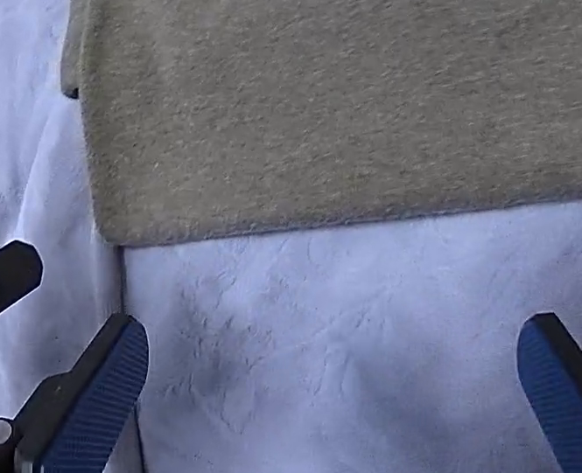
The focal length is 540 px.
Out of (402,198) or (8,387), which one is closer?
(402,198)

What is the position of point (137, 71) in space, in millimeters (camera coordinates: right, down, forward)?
(-79, -83, 259)

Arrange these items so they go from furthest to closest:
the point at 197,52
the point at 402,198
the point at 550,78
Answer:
the point at 197,52 → the point at 402,198 → the point at 550,78

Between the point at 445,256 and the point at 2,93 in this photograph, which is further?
the point at 2,93

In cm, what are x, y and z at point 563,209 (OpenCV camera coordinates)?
(9.5, -0.8, 17.2)

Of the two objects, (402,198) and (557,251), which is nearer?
(557,251)

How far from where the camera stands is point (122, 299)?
279mm

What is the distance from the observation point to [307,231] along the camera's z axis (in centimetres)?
22.3

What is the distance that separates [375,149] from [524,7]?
79mm

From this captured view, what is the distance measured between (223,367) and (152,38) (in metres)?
0.165

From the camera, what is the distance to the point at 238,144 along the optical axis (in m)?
0.235

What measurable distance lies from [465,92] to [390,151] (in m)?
0.036

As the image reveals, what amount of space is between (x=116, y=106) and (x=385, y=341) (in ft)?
0.585

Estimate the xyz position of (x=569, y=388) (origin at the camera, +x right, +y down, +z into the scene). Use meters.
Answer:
(0.051, 0.030, 0.088)

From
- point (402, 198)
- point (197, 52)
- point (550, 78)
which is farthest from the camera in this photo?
point (197, 52)

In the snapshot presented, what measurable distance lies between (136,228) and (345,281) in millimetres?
114

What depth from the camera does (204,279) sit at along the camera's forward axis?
0.251m

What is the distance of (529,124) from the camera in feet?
0.572

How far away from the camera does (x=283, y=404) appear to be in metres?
0.231

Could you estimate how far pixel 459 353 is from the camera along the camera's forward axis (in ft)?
0.626

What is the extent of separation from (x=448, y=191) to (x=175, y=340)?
0.495 ft

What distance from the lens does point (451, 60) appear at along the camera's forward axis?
0.187 metres

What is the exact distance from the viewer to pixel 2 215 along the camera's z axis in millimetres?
340
